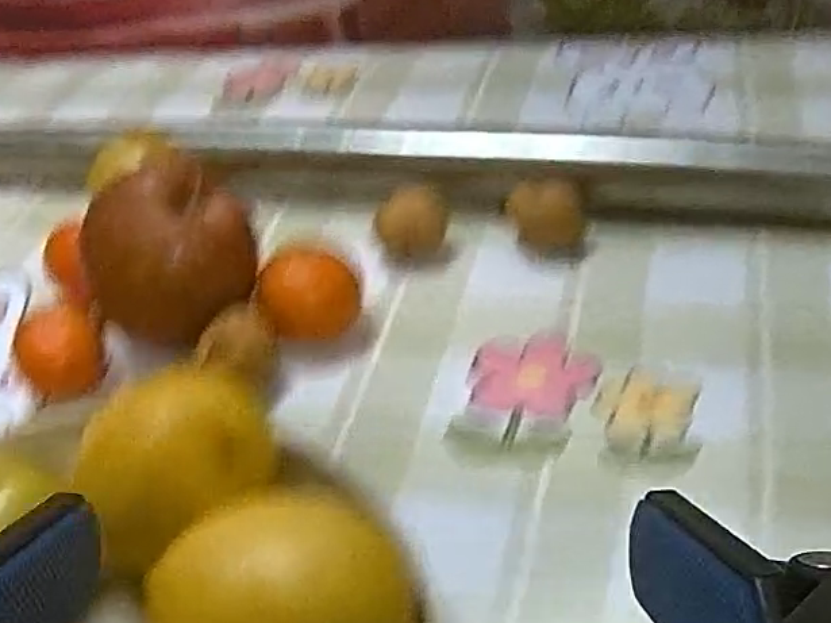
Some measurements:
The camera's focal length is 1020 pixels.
Tell me the distance between the camera and the apple at (168, 242).
1) 224 millimeters
2) 545 millimeters
3) 349 millimeters
-> 3) 349 millimeters
how wide would u say the tangerine at (303, 291) is
1) 67 millimeters
2) 119 millimeters
3) 21 millimeters
4) 37 millimeters
-> 4) 37 millimeters
Any idea how far the tangerine at (303, 291) is from the apple at (168, 242)?
1) 98 millimeters
2) 50 millimeters
-> 2) 50 millimeters
Is the apple at (168, 242)'s width under 30 millimeters?
1) No
2) Yes
-> 1) No
